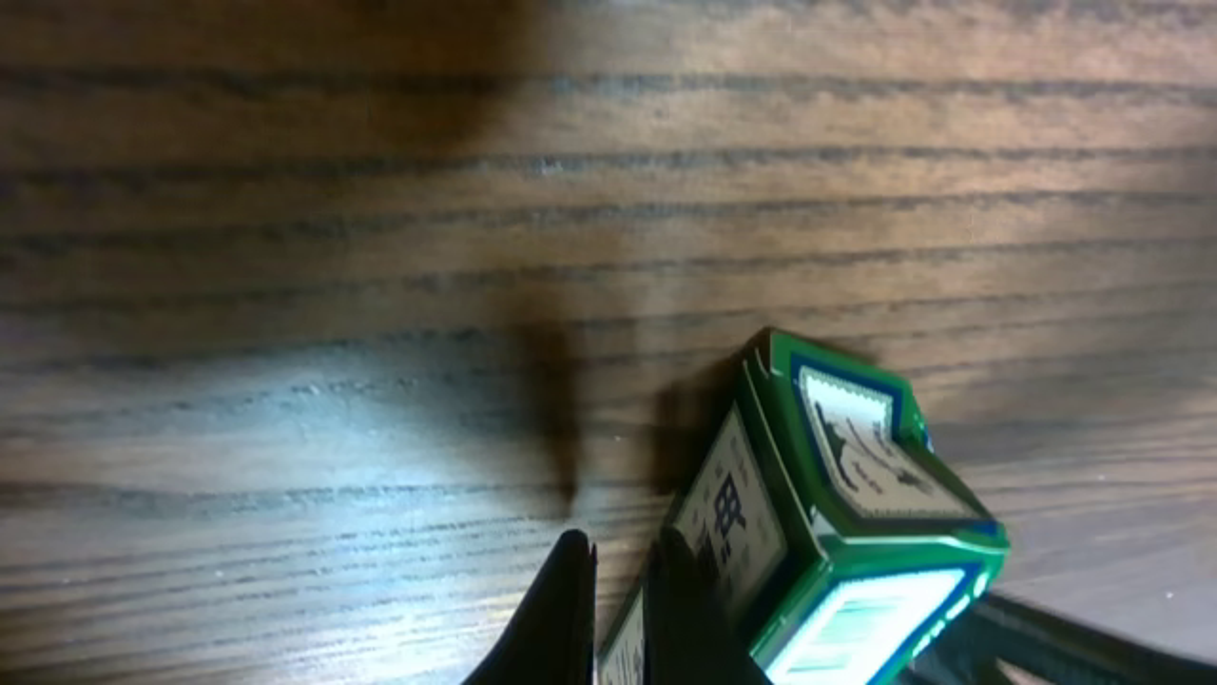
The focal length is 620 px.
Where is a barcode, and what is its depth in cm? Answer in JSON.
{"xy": [871, 611], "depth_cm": 7.2}
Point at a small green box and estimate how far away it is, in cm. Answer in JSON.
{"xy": [847, 541], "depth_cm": 6.6}
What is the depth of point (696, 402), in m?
0.089
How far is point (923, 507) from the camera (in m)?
0.074
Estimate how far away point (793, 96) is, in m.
0.061
